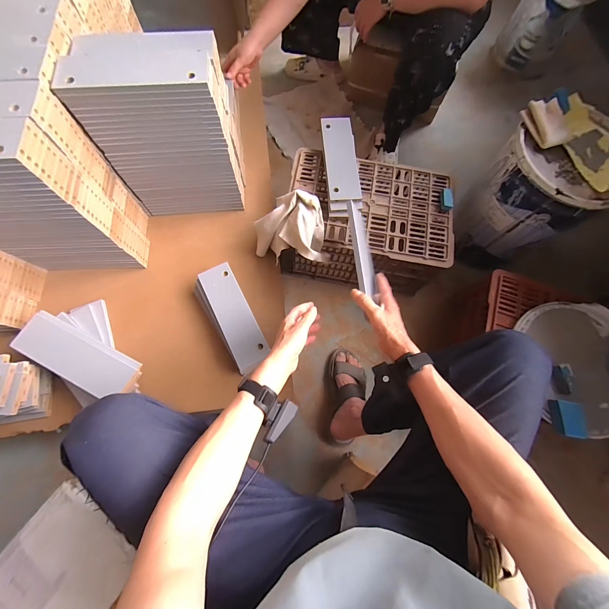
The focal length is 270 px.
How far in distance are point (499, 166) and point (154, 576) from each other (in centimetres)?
96.7

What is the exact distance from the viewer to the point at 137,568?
252 millimetres

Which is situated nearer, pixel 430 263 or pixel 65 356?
pixel 65 356

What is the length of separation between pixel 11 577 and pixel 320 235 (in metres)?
0.862

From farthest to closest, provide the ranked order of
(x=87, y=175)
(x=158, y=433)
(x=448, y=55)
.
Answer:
(x=448, y=55) → (x=87, y=175) → (x=158, y=433)

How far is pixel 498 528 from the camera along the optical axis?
311mm

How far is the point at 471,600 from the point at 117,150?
896 mm

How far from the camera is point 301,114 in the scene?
1087 mm

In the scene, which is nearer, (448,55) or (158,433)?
(158,433)

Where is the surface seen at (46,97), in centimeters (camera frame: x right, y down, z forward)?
(-43.6, -35.0, 46.4)

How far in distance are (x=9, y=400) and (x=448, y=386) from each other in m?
0.800

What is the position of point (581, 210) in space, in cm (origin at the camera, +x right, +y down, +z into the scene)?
(61.5, -20.9, 61.0)

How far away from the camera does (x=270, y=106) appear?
111.8 cm

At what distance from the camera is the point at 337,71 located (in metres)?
1.091

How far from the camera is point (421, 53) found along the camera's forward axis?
2.235 ft

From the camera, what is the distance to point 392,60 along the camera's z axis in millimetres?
915

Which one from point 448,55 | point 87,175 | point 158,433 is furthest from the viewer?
point 448,55

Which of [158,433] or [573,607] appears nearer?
[573,607]

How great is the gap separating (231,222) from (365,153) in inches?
23.61

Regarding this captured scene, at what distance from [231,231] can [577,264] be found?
52.95 inches

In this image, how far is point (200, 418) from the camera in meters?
0.445

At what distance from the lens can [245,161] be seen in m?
0.867

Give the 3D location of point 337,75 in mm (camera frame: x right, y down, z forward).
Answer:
(133, -918, 1101)
